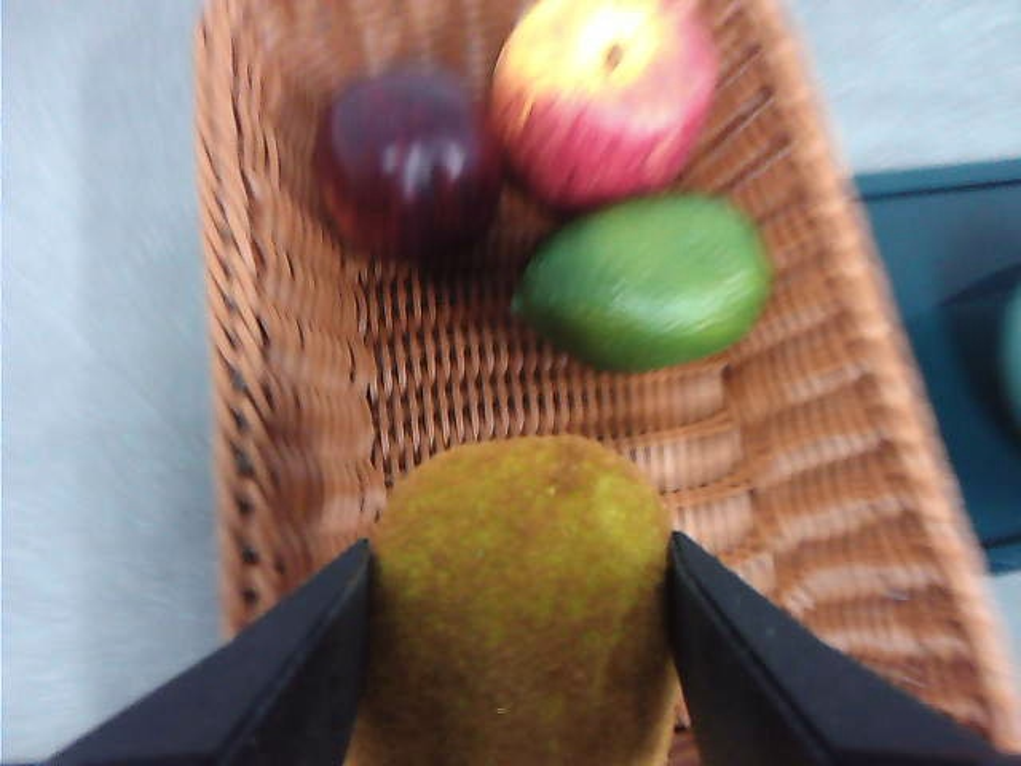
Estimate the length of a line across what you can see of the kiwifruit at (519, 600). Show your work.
Actual span ≈ 4.4 cm
Edges: (374, 600), (664, 600)
Apparent span = 664 - 374 = 290 px
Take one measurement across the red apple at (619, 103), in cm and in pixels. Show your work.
Actual span ≈ 6.8 cm
Edges: (492, 103), (710, 103)
Apparent span = 710 - 492 = 218 px
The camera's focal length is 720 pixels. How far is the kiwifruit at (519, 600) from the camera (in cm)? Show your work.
Depth = focal length × actual span / apparent span = 720 × 4.4 / 290 = 10.9 cm
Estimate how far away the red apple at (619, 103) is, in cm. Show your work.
Depth = focal length × actual span / apparent span = 720 × 6.8 / 218 = 22.5 cm
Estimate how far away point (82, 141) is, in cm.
27.5
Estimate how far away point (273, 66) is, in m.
0.236
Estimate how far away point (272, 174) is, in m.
0.223
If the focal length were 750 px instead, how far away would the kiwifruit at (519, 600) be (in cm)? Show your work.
Depth = focal length × actual span / apparent span = 750 × 4.4 / 290 = 11.4 cm
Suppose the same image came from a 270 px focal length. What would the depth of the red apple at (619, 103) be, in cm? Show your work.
Depth = focal length × actual span / apparent span = 270 × 6.8 / 218 = 8.4 cm
